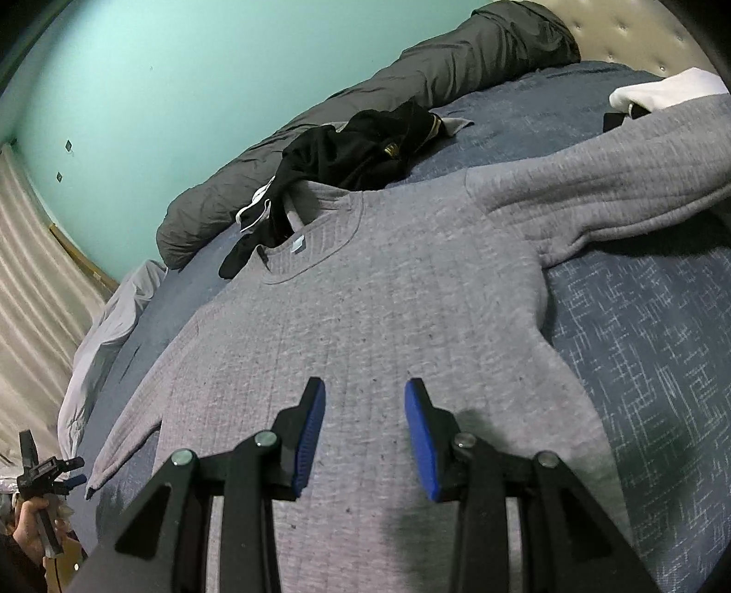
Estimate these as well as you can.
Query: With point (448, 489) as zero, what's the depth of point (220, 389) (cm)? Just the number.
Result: 19.5
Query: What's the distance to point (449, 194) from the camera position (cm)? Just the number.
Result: 23.3
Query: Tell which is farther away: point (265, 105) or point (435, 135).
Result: point (265, 105)
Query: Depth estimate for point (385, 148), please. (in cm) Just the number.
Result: 39.8
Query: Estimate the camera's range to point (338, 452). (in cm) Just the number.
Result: 15.0
